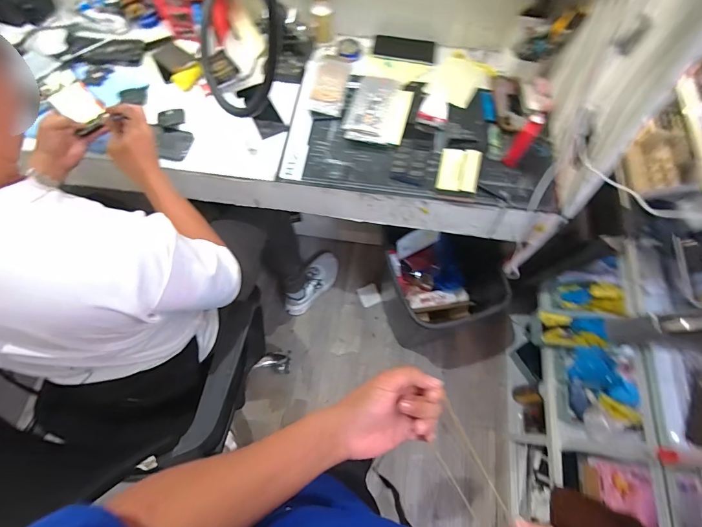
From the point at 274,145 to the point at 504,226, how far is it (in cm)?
52.2

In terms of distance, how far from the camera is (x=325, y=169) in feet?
2.518

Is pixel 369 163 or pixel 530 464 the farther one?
pixel 530 464

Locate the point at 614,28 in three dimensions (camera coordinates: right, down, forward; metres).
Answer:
(0.445, -0.397, 0.615)

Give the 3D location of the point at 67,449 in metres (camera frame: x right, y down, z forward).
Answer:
(-0.722, 0.474, 0.924)

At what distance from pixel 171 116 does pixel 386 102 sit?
48.3 cm

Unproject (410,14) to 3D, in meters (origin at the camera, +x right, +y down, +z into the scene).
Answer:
(0.143, -0.597, 0.872)

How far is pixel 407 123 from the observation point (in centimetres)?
79.6

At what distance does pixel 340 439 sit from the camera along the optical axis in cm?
38.3

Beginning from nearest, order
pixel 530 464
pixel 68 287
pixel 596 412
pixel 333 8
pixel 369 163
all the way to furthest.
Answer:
pixel 68 287, pixel 369 163, pixel 333 8, pixel 596 412, pixel 530 464

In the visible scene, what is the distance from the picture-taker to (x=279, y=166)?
770 mm

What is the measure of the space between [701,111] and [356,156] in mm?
696

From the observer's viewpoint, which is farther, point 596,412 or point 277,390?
point 277,390

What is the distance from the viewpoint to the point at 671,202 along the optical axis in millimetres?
915

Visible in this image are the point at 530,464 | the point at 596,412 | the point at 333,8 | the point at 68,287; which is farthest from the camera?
the point at 530,464

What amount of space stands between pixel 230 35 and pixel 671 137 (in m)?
1.100

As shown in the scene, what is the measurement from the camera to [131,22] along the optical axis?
901 mm

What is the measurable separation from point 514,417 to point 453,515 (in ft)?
1.226

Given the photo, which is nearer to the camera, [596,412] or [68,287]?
[68,287]

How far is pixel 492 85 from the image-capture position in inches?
33.18

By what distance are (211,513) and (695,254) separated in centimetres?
114.4

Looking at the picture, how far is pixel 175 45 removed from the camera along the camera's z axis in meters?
0.876

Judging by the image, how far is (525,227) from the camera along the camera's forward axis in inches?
30.08
